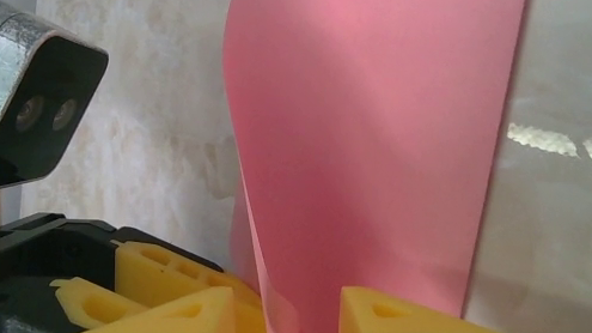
- In this wrist-cam shot, is the pink paper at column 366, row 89 on the left or the right side of the fingers?
- Right.
- Estimate the vertical offset, in the gripper frame, from the end-effector axis to the pink paper. Roughly is fine.
- 29 millimeters up.
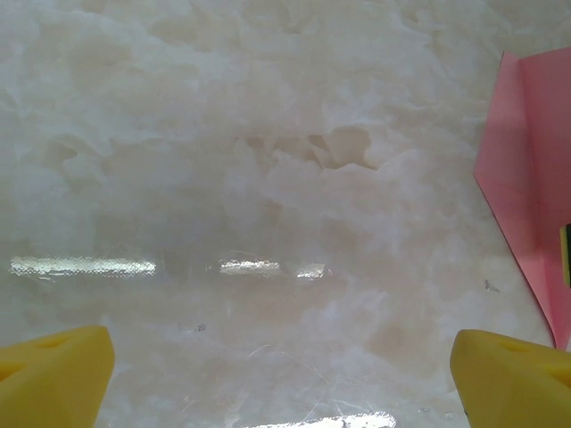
- In this wrist-cam shot, is the pink paper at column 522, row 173 on the left or the right side of the fingers?
- Right.
